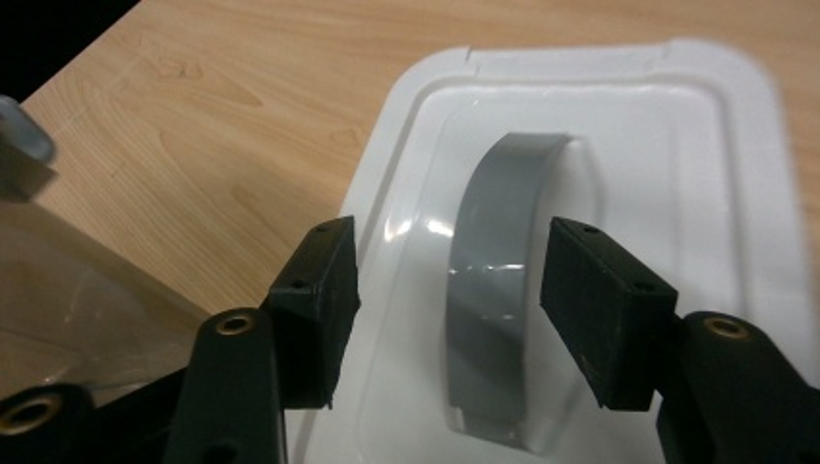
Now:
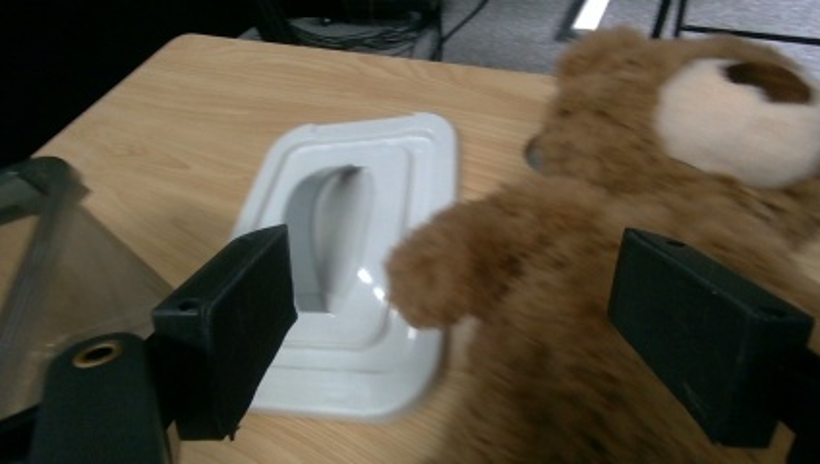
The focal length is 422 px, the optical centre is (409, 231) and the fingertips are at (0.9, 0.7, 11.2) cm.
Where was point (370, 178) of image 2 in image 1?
[585, 161]
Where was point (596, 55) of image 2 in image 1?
out of view
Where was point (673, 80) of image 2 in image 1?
out of view
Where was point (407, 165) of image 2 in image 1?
[666, 144]
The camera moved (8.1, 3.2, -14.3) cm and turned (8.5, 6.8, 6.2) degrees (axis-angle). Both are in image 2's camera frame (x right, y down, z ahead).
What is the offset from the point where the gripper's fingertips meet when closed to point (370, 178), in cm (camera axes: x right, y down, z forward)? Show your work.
Same point in image 1: (585, 161)
Lens distortion: small
With the camera's turn undone = (585, 161) rotated by (-8.5, -6.8, -6.2) degrees = (522, 211)
Parallax in x = 522 - 370 = 152 px
Pixels from centre = 522 - 409 = 113 px
Depth = (focal length · move right - pixels from centre · move ahead) / parallax = (422 · 8.1 - 113 · (-14.3)) / 152 = (3418.2 - (-1615.9)) / 152 = 5034.1 / 152 = 33.1 cm
Right of the camera = (x - centre x) · depth / focal length = (370 - 409) · 33.1 / 422 = -3.1 cm
Down from the camera = (y - centre y) · depth / focal length = (178 - 231) · 33.1 / 422 = -4.2 cm
From the fingertips = (right, down, depth) - fingertips = (-3.1, -4.2, 33.1) - (0.9, 0.7, 11.2) = (-4.0, -4.9, 21.9) cm
Would the fingertips close on that exact spot? no
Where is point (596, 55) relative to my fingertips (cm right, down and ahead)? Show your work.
Same point in image 1: out of view, so can't triangulate
Estimated depth ≈ 22.1 cm
Right of the camera = (x - centre x) · depth / focal length = (596 - 409) · 22.1 / 422 = 9.8 cm
Down from the camera = (y - centre y) · depth / focal length = (55 - 231) · 22.1 / 422 = -9.2 cm
From the fingertips = (right, down, depth) - fingertips = (9.8, -9.2, 22.1) - (0.9, 0.7, 11.2) = (8.9, -9.9, 10.9) cm
Would the fingertips close on that exact spot? no
